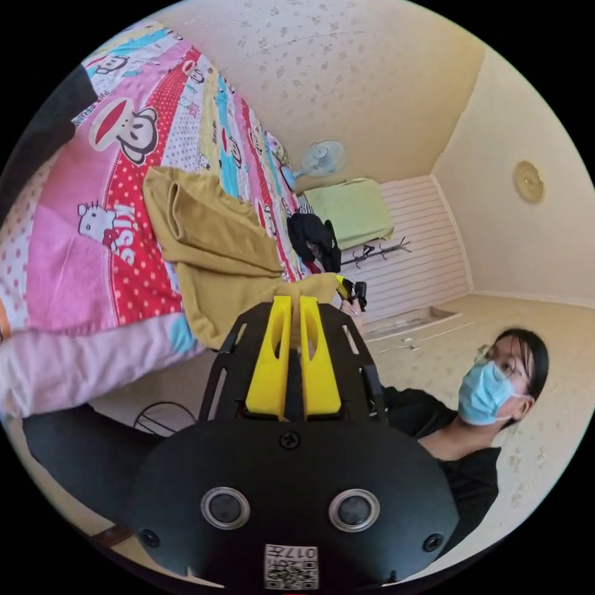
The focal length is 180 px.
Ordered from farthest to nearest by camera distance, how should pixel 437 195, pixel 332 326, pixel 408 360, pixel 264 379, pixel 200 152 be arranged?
1. pixel 437 195
2. pixel 408 360
3. pixel 200 152
4. pixel 332 326
5. pixel 264 379

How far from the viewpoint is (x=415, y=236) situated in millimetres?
2569

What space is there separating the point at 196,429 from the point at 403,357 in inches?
72.13

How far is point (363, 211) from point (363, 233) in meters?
0.352

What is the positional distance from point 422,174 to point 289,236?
3.191 meters

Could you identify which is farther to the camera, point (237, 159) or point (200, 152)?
point (237, 159)

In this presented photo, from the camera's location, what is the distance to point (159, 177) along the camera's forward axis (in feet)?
0.826

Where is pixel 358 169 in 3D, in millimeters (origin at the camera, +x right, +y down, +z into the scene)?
(901, -1915, 2210)

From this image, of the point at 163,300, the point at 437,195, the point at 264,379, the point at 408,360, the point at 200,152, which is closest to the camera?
the point at 264,379

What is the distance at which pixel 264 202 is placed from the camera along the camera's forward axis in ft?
2.849

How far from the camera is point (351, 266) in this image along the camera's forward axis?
2.885m

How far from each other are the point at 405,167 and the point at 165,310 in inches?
136.80

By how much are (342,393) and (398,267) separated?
3159mm

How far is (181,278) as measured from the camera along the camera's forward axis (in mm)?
279

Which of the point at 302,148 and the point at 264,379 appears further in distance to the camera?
the point at 302,148

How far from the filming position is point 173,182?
0.906 feet

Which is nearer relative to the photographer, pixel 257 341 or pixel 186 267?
pixel 257 341

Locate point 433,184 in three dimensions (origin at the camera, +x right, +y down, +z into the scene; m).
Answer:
(2.506, -2.100, 2.357)

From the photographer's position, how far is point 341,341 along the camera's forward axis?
0.089 meters

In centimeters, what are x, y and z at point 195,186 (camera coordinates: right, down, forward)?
(-25.5, -27.9, 35.7)

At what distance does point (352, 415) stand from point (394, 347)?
80.47 inches

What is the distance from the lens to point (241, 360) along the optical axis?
0.077 metres

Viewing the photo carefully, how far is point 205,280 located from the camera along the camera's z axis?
34.3 cm
